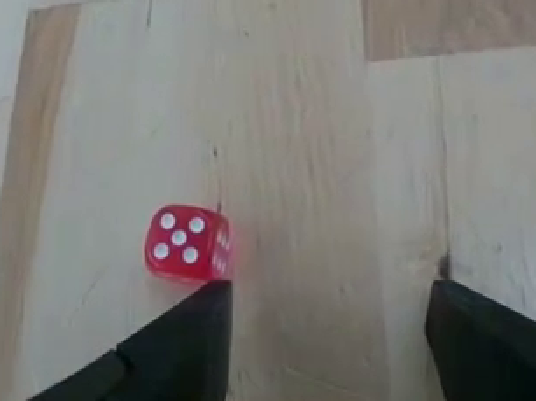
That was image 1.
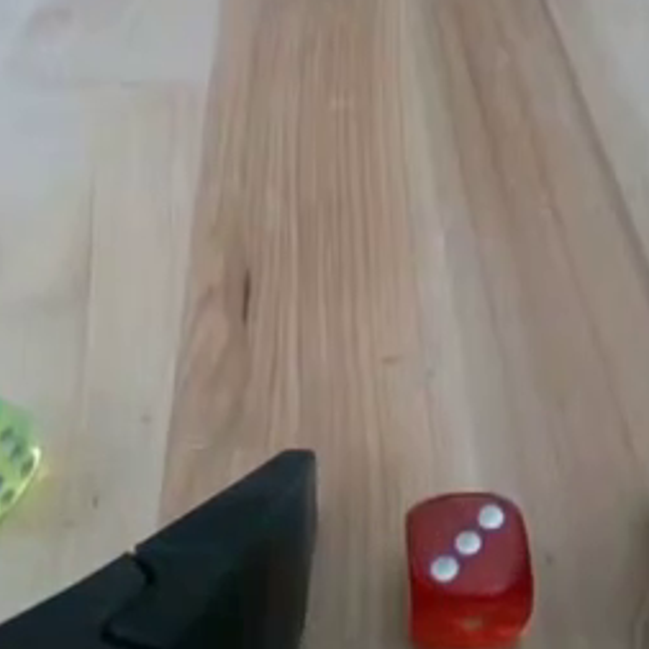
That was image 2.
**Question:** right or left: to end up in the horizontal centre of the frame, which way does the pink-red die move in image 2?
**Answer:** left

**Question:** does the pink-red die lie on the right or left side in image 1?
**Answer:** left

